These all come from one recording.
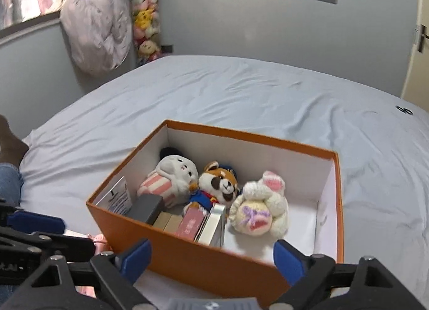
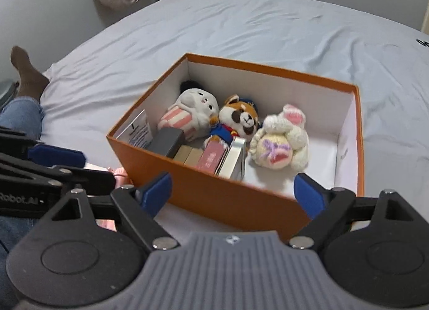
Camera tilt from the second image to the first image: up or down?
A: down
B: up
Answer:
B: up
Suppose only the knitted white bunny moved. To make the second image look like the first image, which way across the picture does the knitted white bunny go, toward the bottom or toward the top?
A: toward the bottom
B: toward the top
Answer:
A: toward the bottom
